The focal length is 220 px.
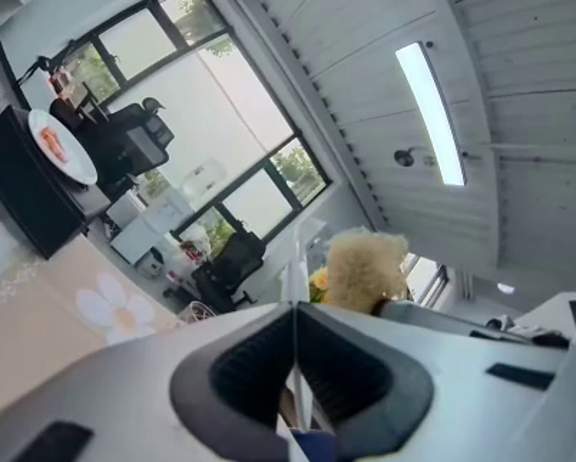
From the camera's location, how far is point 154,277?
6.509 ft

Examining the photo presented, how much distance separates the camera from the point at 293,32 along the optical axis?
6.059 feet

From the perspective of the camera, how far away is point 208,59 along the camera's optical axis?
2076mm

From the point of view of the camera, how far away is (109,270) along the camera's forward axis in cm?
36.5

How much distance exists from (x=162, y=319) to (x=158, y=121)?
184.0cm

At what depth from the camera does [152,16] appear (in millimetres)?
1584

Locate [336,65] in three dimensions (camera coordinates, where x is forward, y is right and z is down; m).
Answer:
(1.853, 0.511, -1.747)

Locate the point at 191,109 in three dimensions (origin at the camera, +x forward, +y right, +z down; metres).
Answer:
(2.182, -1.165, -1.398)

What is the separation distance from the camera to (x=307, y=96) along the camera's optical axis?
233.2cm

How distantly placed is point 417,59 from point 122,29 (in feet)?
10.25

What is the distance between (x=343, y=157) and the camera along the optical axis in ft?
9.07

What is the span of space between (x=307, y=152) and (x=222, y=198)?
4.382 feet

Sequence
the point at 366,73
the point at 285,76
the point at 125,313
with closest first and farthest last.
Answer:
the point at 125,313 < the point at 366,73 < the point at 285,76

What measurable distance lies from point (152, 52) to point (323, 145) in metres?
2.46

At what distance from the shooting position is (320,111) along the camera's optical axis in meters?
2.46

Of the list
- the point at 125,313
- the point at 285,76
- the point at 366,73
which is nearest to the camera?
the point at 125,313

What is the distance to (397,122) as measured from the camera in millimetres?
1882

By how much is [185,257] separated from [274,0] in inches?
118.40

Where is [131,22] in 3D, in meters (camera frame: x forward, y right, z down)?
(1.502, -1.923, -2.371)

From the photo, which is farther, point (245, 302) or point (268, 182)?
point (268, 182)

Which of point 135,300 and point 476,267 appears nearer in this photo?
point 135,300

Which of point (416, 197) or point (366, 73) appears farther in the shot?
point (416, 197)

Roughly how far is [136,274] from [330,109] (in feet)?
9.48
